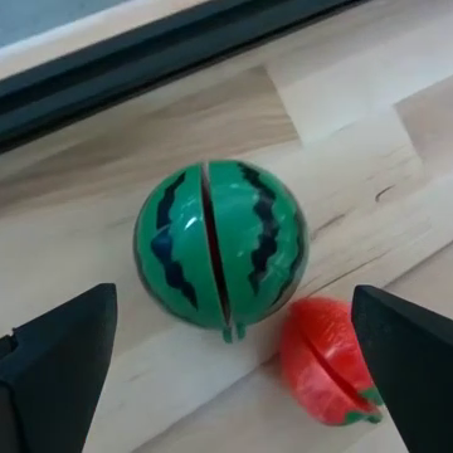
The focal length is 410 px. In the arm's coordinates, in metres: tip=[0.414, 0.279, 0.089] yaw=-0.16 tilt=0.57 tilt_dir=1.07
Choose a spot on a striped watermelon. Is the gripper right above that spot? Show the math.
Striped watermelon: at (219, 262)
Where the gripper would land: (220, 301)
Gap right in the picture ≈ -0.001 m
Gap up in the picture ≈ 0.012 m
Picture right, in the arm's axes = (cos(yaw), sin(yaw)) = (cos(-0.16), sin(-0.16)) = (0.987, -0.159)
Picture up, in the arm's axes = (-sin(yaw), cos(yaw)) = (0.159, 0.987)
Move = gap right × picture right + gap up × picture up = -0.001 × (0.987, -0.159) + 0.012 × (0.159, 0.987) = (0.001, 0.012) m
Goal = tip + move = (0.414, 0.279) + (0.001, 0.012) = (0.415, 0.291) m
Distance to move = √(0.001² + 0.012²) = 0.012 m
Lined up (within 0.02 m)? 0.012 < 0.02, so yes
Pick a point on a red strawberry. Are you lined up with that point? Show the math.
Red strawberry: at (330, 360)
Where the gripper would land: (220, 301)
Gap right in the picture ≈ 0.047 m
Gap up in the picture ≈ -0.021 m
Picture right, in the arm's axes = (cos(yaw), sin(yaw)) = (cos(-0.16), sin(-0.16)) = (0.987, -0.159)
Picture up, in the arm's axes = (-sin(yaw), cos(yaw)) = (0.159, 0.987)
Move = gap right × picture right + gap up × picture up = 0.047 × (0.987, -0.159) + (-0.021) × (0.159, 0.987) = (0.043, -0.028) m
Goal = tip + move = (0.414, 0.279) + (0.043, -0.028) = (0.457, 0.251) m
Distance to move = √(0.043² + (-0.028)²) = 0.051 m
Lined up (within 0.02 m)? 0.051 ≥ 0.02, so no
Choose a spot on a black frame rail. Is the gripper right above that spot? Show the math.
Black frame rail: at (45, 107)
Where the gripper would land: (220, 301)
Gap right in the picture ≈ -0.062 m
Gap up in the picture ≈ 0.074 m
Picture right, in the arm's axes = (cos(yaw), sin(yaw)) = (cos(-0.16), sin(-0.16)) = (0.987, -0.159)
Picture up, in the arm's axes = (-sin(yaw), cos(yaw)) = (0.159, 0.987)
Move = gap right × picture right + gap up × picture up = -0.062 × (0.987, -0.159) + 0.074 × (0.159, 0.987) = (-0.049, 0.083) m
Goal = tip + move = (0.414, 0.279) + (-0.049, 0.083) = (0.365, 0.362) m
Distance to move = √((-0.049)² + 0.083²) = 0.096 m
Lined up (within 0.02 m)? 0.096 ≥ 0.02, so no
